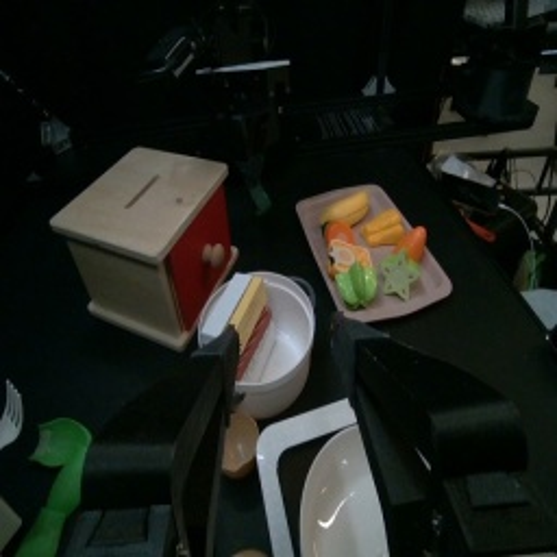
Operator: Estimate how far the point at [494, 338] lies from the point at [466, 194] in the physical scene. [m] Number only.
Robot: 0.546
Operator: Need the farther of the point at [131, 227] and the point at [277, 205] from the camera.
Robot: point at [277, 205]
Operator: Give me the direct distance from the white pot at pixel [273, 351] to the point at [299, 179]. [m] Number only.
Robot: 0.312
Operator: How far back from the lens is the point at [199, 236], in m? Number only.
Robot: 0.397
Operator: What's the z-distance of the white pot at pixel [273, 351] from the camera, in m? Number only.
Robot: 0.393
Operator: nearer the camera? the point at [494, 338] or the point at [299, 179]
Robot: point at [494, 338]
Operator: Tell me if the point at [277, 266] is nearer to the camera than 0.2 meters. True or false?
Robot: False.
